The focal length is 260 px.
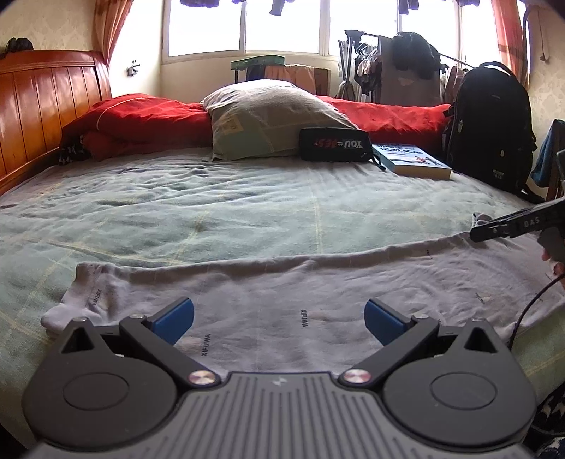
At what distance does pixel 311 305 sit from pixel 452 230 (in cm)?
28.8

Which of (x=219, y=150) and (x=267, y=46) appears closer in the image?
(x=219, y=150)

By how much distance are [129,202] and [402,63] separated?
198.6 centimetres

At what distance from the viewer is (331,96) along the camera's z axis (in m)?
1.914

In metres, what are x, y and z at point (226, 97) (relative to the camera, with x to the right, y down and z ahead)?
(-0.186, -0.495, 0.820)

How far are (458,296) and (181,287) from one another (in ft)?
0.898

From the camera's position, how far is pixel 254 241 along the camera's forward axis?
0.314 m

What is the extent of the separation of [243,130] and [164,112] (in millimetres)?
405

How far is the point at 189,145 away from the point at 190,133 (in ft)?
0.130

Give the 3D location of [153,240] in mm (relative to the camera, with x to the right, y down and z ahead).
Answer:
(-158, 3, 305)

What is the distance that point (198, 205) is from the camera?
40.1cm

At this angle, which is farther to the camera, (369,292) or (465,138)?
(465,138)

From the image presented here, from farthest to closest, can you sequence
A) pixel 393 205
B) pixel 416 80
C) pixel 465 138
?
pixel 416 80 > pixel 465 138 > pixel 393 205

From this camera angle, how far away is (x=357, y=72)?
1.657 meters

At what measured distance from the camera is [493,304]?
20.8cm

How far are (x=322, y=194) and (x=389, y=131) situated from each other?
0.562 meters

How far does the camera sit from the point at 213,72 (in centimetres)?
203.5

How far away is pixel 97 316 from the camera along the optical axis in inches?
7.19

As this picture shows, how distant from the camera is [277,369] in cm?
16.6

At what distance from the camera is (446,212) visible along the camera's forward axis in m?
0.409

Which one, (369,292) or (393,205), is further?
(393,205)

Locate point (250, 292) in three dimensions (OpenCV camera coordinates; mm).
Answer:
(-26, 47, 229)

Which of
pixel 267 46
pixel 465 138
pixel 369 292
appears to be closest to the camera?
pixel 369 292
